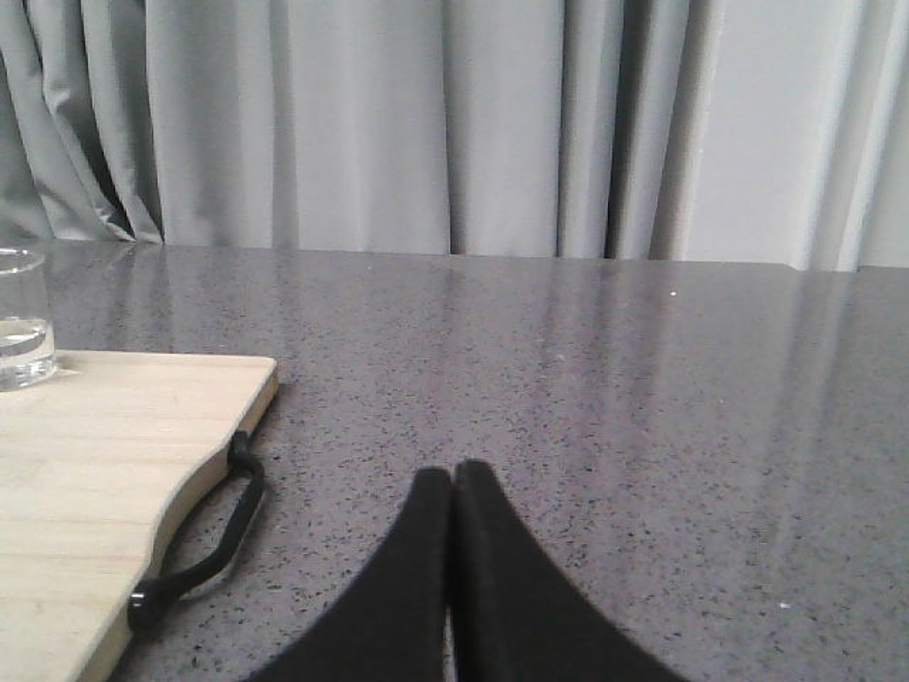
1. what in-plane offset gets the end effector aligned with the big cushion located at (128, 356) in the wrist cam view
No big cushion visible.
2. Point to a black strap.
(247, 517)
